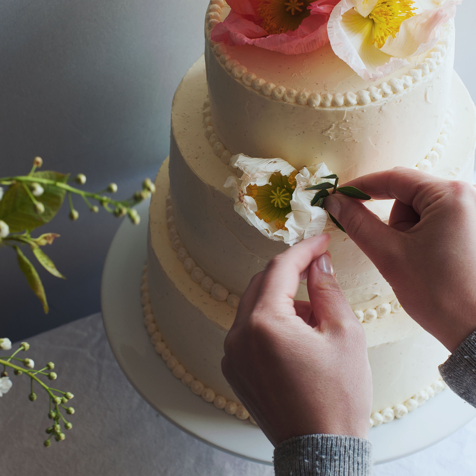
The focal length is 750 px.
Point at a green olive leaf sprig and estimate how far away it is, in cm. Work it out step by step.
Location: (335, 189)
Endpoints: (305, 189), (371, 197)
Size in pixels = sqrt((371 - 305)**2 + (197 - 189)**2) = 66 px
Real size ~ 4.1 cm
Distance from the camera = focal length * real size / size in pixels = 750 * 4.1 / 66 = 46.6 cm
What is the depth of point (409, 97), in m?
0.454
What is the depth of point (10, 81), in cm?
60.9
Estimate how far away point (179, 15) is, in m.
0.641
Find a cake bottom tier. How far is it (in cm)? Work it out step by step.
Location: (215, 316)
Endpoints: (146, 285), (441, 388)
Size in pixels = sqrt((441 - 146)**2 + (388 - 285)**2) = 312 px
Real size ~ 24.3 cm
Distance from the camera = focal length * real size / size in pixels = 750 * 24.3 / 312 = 58.4 cm
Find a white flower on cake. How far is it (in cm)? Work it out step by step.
Location: (278, 197)
Endpoints: (230, 164), (323, 227)
Size in pixels = sqrt((323 - 230)**2 + (227 - 164)**2) = 112 px
Real size ~ 7.0 cm
Distance from the camera = focal length * real size / size in pixels = 750 * 7.0 / 112 = 46.9 cm
